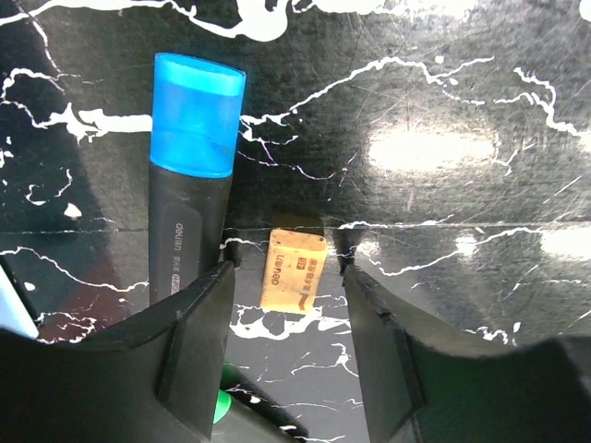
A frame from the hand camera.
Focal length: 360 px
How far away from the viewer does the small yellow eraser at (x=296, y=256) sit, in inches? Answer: 5 in
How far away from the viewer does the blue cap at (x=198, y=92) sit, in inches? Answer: 4 in
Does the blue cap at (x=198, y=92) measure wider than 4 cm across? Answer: No
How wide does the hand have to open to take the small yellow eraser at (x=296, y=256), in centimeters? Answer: 2 cm
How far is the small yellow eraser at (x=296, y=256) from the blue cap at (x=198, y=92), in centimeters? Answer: 7 cm
